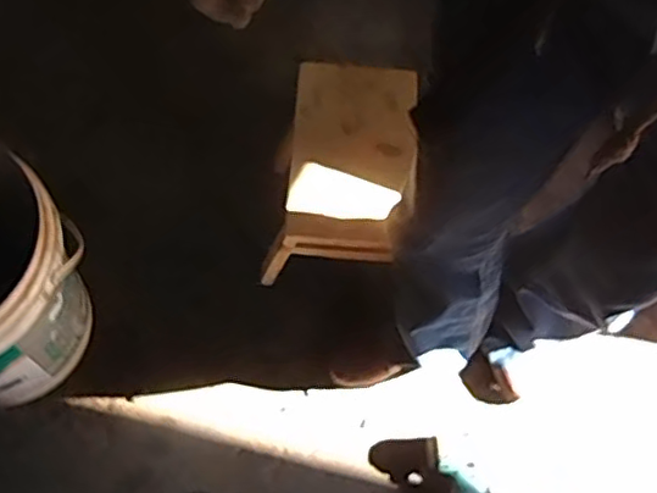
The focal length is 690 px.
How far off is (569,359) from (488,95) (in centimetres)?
68.1

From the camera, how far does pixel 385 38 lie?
1356 millimetres

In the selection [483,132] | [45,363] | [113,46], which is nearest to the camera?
[483,132]

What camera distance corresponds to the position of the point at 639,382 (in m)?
1.125

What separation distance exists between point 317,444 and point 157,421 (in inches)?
9.70

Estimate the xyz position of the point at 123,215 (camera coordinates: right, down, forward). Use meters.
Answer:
(-0.367, -0.055, 1.227)

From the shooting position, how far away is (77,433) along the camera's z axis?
102.1cm

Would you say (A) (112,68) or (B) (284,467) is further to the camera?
(A) (112,68)

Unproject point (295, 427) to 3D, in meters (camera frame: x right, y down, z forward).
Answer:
(-0.051, 0.278, 1.051)

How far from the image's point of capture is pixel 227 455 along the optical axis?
3.381ft

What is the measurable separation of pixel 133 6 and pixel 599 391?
993 mm

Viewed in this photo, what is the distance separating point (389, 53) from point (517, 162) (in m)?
0.787

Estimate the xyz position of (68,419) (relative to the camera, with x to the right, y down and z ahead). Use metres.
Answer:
(-0.398, 0.264, 1.035)

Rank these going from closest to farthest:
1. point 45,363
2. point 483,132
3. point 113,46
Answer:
point 483,132, point 45,363, point 113,46

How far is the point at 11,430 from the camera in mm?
1024

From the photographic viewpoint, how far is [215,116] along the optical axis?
128.9 centimetres

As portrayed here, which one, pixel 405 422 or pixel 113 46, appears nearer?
pixel 405 422

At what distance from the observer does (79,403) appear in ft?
3.381

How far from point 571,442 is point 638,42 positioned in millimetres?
791

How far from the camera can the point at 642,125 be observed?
0.446m

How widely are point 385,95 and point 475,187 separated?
16.88 inches

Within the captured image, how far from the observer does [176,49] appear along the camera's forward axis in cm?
124.6
